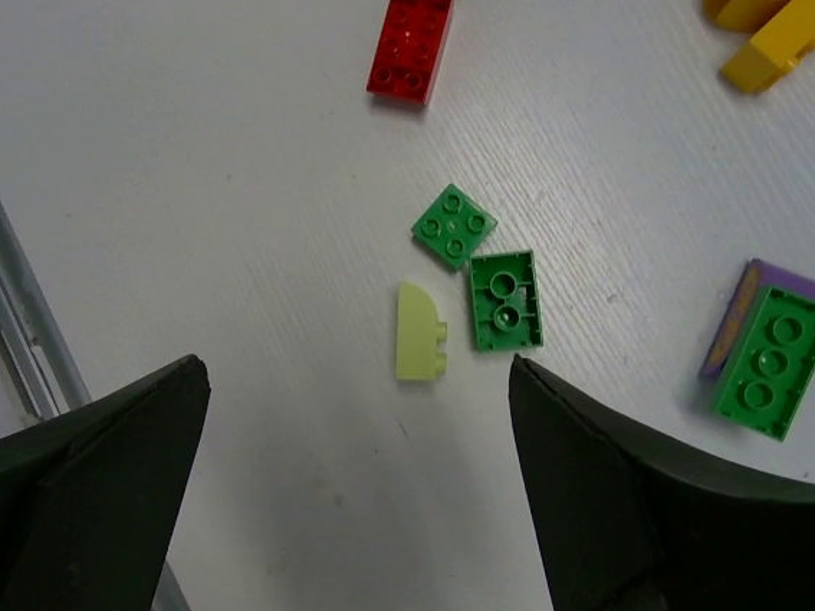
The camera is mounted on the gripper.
Operator: Sweeping the lime green lego at pixel (420,331) farther from the green plastic brick at pixel (762,384): fingers go on which side of the lime green lego at pixel (420,331), left or right, in the camera view?
Robot: right
Operator: To help someone find the lime green lego at pixel (420,331), should I tell them to look left of the green plastic brick at pixel (762,384) in the image?
Robot: yes
Operator: The purple plastic brick at pixel (759,273) would end up on which side, left or right, if the picture were turned through 360°?
Robot: right
